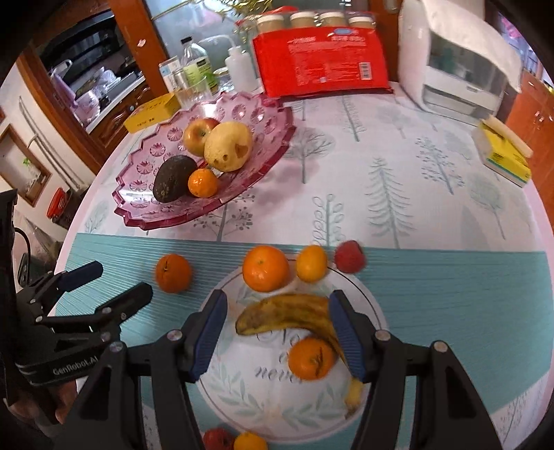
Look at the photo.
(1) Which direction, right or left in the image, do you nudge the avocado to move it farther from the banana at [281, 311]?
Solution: Left
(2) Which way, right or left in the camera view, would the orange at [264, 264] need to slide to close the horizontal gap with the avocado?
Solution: Left
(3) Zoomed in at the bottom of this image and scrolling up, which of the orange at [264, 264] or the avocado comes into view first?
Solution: The orange
